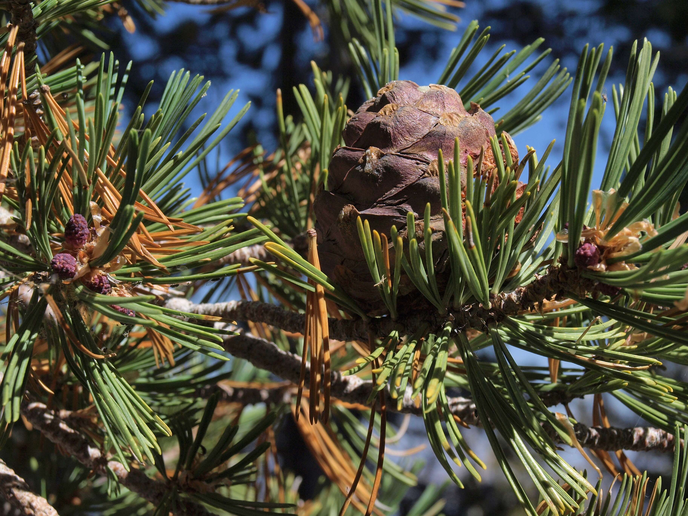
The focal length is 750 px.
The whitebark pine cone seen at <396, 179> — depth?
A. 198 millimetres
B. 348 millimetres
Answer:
A.
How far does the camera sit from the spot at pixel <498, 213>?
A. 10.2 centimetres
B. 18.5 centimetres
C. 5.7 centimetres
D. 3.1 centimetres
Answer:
B.
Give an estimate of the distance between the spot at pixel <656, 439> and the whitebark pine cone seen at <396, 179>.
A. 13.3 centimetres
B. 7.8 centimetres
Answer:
A.
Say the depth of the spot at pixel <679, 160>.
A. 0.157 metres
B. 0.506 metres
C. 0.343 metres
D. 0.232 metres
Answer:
A.
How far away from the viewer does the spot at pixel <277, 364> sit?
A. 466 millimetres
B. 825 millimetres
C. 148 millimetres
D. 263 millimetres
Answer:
D.
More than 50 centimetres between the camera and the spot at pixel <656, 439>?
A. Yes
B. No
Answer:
B.
